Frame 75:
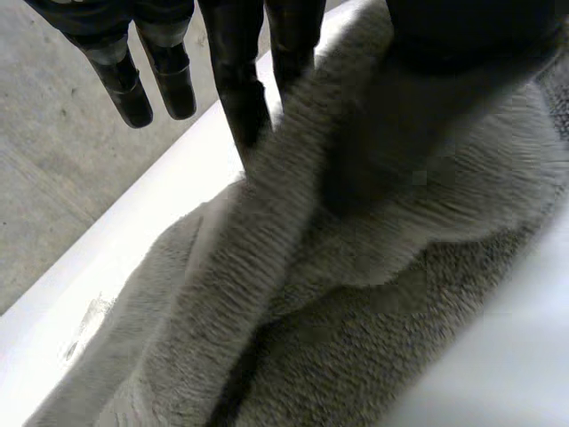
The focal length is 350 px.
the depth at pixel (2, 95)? around 49.5 cm
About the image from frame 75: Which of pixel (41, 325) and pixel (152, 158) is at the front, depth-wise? pixel (41, 325)
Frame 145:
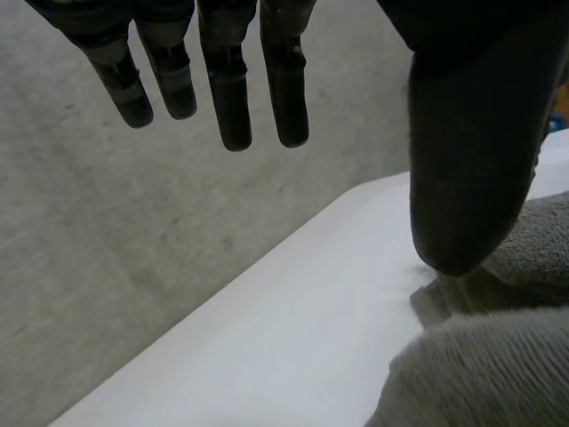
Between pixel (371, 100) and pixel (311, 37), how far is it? around 28.8 cm
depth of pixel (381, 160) around 113.3 cm
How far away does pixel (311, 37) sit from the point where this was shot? around 99.2 cm
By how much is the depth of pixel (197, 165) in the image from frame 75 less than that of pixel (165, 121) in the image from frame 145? 21.0 cm
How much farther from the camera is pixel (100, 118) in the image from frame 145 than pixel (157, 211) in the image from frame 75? 18.2 cm
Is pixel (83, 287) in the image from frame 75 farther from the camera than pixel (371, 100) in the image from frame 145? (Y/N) N
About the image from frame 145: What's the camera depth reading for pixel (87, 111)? around 60.7 cm
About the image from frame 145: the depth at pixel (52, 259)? around 54.5 cm
